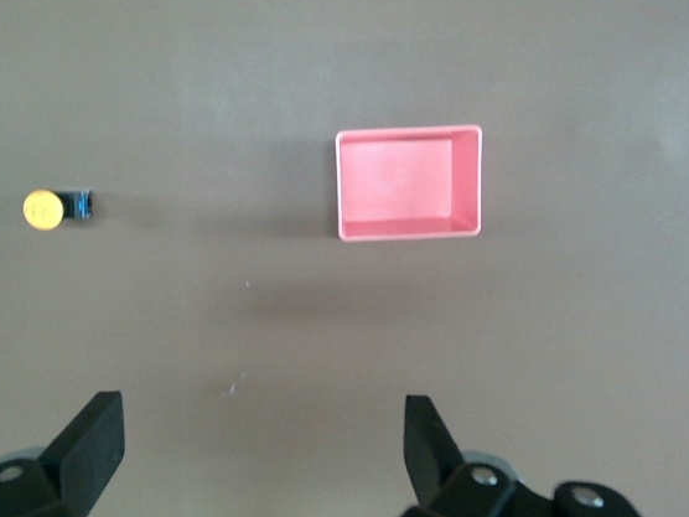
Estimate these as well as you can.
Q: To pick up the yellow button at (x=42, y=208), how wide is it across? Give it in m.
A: approximately 0.038 m
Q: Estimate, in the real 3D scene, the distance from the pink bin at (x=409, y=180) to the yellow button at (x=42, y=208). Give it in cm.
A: approximately 38.8 cm
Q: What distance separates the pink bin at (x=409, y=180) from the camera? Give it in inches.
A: approximately 21.5 in
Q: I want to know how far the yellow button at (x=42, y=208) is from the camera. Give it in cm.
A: approximately 47.0 cm
